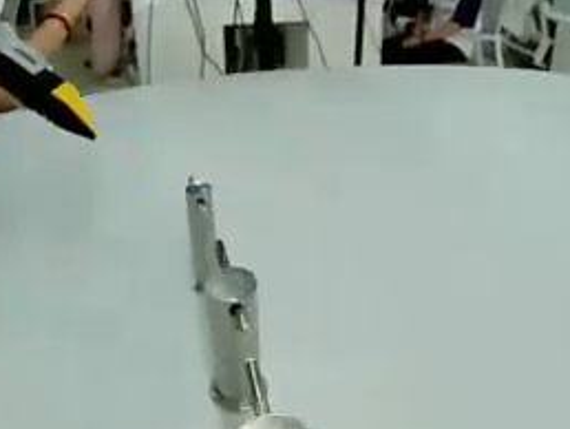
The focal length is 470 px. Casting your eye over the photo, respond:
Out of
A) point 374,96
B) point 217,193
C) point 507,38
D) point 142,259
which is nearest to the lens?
point 142,259

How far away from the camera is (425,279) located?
0.270m

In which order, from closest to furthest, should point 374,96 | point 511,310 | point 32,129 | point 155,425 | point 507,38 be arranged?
point 155,425 < point 511,310 < point 32,129 < point 374,96 < point 507,38

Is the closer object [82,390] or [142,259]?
[82,390]

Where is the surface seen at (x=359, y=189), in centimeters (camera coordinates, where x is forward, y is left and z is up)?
(36.7, -5.9, 2.0)

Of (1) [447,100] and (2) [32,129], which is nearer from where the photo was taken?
(2) [32,129]

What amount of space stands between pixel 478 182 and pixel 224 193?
218 millimetres

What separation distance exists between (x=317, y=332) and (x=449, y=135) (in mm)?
331

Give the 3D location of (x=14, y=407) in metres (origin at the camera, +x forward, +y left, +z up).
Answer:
(0.179, 0.127, -0.090)

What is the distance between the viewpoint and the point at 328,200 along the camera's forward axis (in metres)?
0.351

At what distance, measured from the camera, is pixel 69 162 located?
41.7 cm

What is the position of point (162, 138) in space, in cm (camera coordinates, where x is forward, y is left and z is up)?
(46.1, 12.3, 7.9)

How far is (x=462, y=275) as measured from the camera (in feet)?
0.899

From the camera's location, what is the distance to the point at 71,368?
204mm

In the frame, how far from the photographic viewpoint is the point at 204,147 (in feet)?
1.443

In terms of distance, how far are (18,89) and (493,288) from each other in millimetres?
356

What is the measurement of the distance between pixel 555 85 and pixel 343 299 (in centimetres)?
77.5

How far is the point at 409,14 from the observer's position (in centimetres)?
239.3

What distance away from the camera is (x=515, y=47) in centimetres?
280.6

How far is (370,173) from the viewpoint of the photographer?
39.4 cm

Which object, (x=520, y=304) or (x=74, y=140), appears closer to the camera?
(x=520, y=304)

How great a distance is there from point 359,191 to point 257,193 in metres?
0.079

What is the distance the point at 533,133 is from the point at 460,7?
6.520 feet
